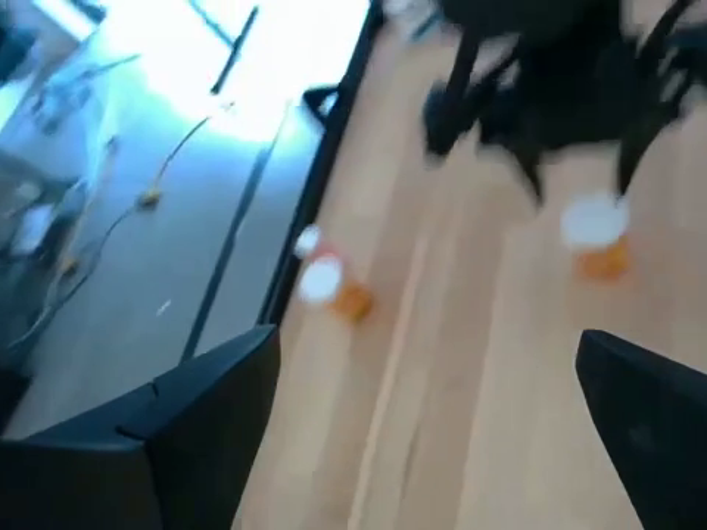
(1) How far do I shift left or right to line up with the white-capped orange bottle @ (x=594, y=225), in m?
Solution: right: 0.138
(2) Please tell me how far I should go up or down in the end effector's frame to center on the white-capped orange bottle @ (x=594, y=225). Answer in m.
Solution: down: 0.032
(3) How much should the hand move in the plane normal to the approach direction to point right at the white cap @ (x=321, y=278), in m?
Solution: left: 0.073 / down: 0.105
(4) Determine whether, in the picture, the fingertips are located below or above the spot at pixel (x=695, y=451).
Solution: Above.
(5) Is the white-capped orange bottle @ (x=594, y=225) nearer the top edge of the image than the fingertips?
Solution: Yes.
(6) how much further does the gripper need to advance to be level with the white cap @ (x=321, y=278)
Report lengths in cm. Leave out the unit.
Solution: 32.1
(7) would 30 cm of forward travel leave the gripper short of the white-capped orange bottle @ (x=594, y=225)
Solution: No.
